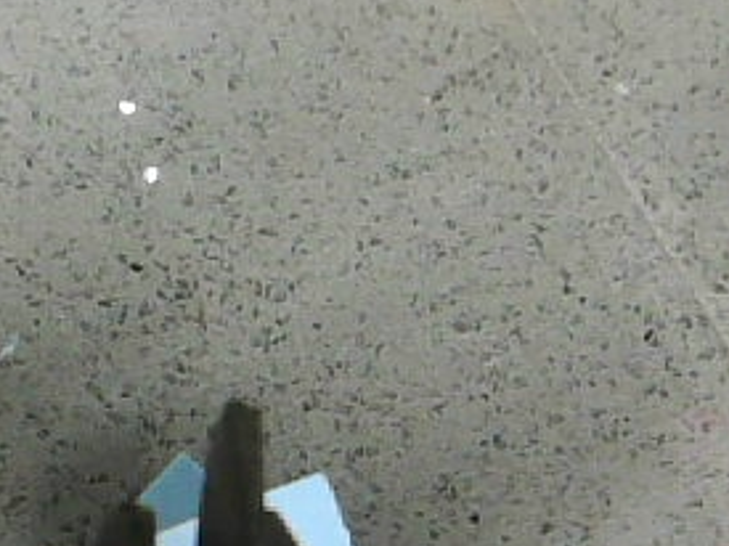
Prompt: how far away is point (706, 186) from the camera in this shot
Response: 0.338 m

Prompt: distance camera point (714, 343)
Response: 0.326 m

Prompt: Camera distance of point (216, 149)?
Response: 0.311 m

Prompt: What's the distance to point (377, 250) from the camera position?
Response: 0.313 m

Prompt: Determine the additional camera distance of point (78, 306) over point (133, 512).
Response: 0.173 m

